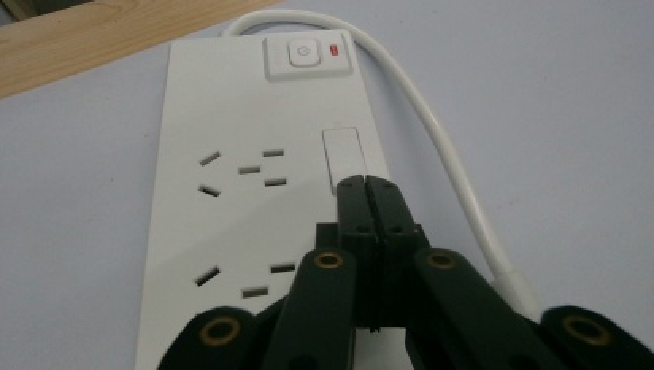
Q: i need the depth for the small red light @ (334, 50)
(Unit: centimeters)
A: 15.7
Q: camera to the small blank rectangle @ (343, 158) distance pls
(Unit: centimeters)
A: 13.0
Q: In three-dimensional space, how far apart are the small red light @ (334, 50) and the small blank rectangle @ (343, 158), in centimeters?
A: 5.8
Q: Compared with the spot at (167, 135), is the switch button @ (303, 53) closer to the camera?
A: No.
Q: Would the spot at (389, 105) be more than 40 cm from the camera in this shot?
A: No.
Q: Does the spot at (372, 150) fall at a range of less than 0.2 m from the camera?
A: Yes.
